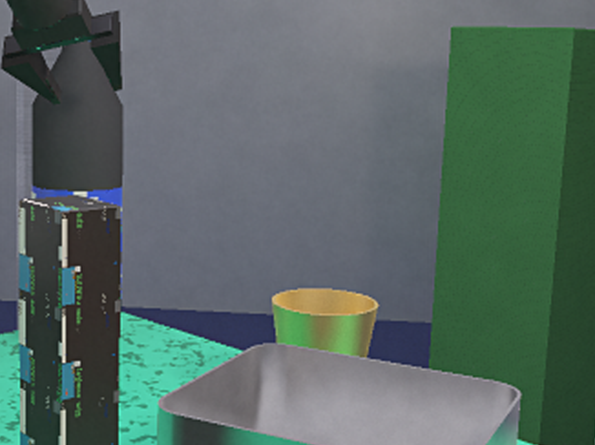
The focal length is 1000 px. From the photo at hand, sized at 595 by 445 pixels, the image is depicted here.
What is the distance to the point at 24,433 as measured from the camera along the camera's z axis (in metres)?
0.549

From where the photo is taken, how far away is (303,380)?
29.53 inches

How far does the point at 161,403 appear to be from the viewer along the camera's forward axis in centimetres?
61.9

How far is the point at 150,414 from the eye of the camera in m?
0.804

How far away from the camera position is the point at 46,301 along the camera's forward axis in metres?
0.519

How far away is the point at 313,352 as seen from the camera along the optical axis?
2.440 feet
